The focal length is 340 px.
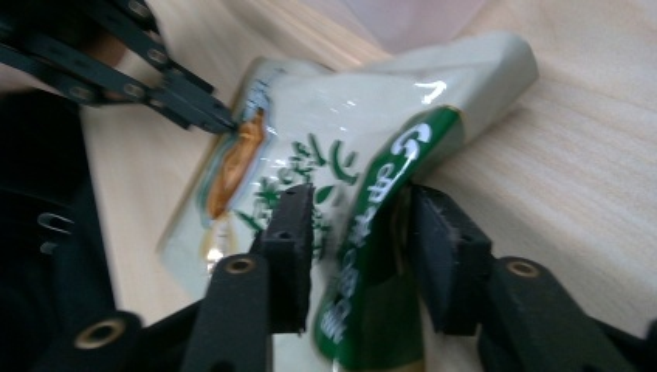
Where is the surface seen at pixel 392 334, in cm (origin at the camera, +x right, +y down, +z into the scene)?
(1.7, 3.8, 8.7)

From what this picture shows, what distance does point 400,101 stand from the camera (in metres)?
0.10

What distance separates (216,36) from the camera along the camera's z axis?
23.8cm

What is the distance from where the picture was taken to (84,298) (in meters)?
0.29

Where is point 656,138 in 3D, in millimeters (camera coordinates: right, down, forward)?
(88, -13, 90)

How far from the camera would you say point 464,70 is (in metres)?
0.09

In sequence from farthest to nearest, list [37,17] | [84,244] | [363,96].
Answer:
[84,244] > [37,17] > [363,96]

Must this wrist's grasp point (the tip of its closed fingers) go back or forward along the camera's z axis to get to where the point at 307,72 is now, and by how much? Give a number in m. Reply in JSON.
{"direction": "forward", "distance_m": 0.048}

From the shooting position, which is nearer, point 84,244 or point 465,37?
point 465,37

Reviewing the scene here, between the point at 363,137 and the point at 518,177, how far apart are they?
50 mm

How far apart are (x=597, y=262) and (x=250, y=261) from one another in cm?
8.8

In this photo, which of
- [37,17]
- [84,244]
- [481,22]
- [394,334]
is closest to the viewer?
[394,334]

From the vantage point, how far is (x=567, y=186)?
0.10 meters

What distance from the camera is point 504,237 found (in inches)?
3.98

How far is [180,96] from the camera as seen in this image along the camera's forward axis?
166 millimetres

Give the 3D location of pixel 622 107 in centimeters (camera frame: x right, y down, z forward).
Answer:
(8.4, -2.2, 9.6)

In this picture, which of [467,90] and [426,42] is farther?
[426,42]

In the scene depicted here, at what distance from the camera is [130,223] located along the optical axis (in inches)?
8.63

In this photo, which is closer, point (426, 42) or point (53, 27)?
point (426, 42)

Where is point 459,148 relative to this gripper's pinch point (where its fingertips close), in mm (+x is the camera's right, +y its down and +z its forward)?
(35, -19, 0)

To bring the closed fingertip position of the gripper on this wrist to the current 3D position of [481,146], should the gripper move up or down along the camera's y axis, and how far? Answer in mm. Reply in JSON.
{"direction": "up", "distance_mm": 20}

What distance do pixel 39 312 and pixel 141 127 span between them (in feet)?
0.64

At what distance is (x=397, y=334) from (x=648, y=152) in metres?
0.08

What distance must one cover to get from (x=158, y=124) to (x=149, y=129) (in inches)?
0.45

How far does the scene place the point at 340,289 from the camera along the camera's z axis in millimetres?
89

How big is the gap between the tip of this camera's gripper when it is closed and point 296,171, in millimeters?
29

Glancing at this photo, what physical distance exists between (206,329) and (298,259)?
0.92 inches
